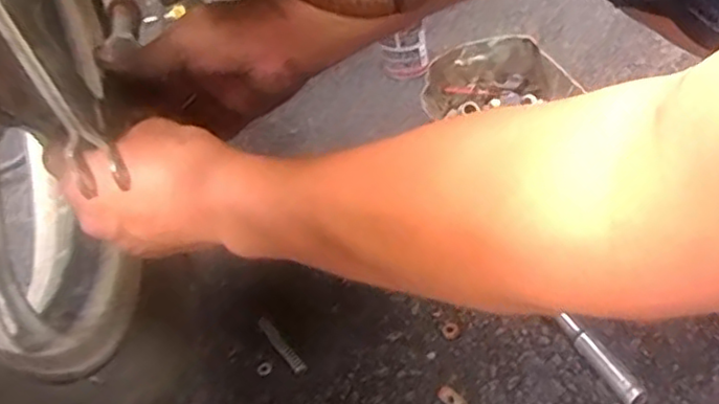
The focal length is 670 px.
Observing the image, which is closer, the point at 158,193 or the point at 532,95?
the point at 158,193

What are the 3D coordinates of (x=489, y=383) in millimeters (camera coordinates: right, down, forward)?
(102, 142, 518)

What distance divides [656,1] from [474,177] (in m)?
0.276

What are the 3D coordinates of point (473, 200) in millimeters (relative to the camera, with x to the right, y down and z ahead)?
(36, 0, 210)

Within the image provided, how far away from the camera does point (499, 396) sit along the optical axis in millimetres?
509

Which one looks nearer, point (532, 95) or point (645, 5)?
point (645, 5)

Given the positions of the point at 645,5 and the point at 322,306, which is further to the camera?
the point at 322,306

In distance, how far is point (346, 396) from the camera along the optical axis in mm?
544

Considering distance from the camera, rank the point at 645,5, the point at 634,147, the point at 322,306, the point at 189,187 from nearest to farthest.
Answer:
1. the point at 634,147
2. the point at 189,187
3. the point at 645,5
4. the point at 322,306

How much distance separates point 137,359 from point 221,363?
7.14 inches

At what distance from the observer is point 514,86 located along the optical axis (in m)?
0.791

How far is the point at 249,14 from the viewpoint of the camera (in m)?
0.435

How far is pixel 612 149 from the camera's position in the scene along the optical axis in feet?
0.593

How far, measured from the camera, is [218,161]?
1.184 ft

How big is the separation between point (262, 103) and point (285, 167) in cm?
17.7

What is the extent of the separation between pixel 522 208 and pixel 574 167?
0.76 inches

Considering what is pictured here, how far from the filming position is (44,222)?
54.1 cm

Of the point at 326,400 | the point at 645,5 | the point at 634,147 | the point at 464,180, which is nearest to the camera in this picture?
the point at 634,147

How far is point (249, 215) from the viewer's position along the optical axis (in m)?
0.334

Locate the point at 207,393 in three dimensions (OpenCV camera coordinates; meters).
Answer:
(-0.119, 0.155, 0.580)

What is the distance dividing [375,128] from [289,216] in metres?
0.546

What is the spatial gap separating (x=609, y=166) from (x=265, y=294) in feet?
1.613

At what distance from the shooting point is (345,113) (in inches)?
33.35
